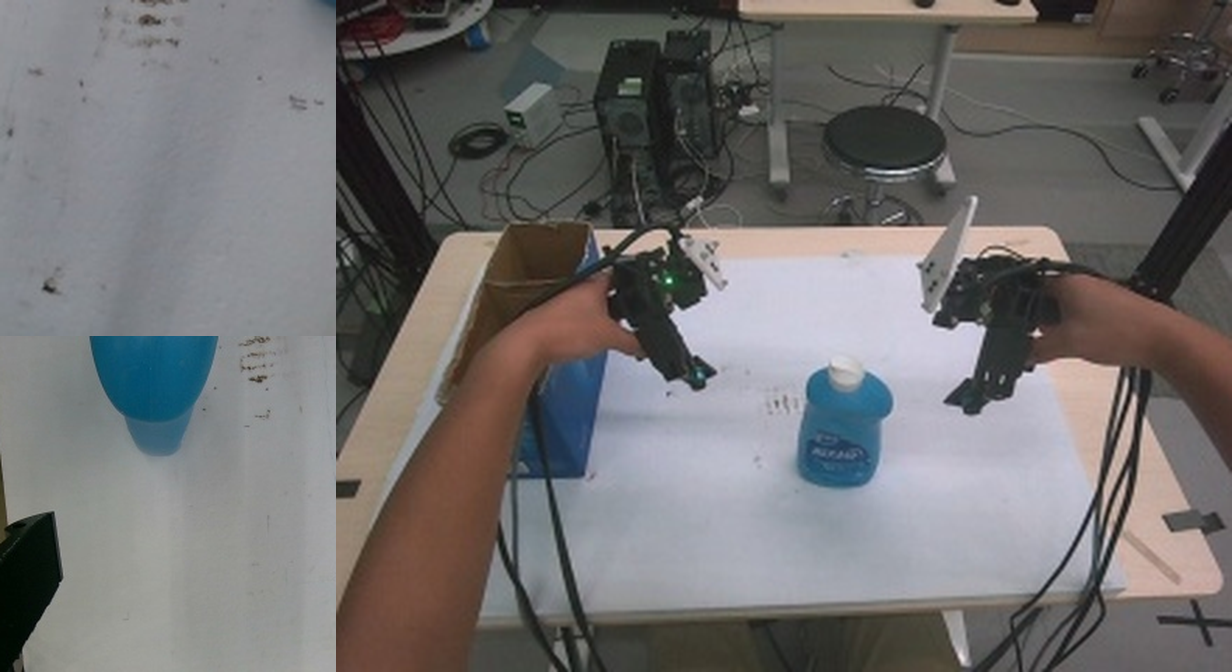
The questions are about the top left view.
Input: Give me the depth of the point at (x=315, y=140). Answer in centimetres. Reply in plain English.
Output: The z-distance from the camera to the point at (x=315, y=140) is 25.1 cm.
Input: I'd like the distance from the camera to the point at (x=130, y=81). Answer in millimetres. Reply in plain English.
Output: The estimated depth of the point at (x=130, y=81) from the camera is 252 mm.
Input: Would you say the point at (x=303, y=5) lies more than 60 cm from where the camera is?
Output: No
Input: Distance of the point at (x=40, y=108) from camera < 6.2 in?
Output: No
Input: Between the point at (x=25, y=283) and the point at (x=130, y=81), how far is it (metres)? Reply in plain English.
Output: The distance from the point at (x=130, y=81) to the point at (x=25, y=283) is 0.108 m.
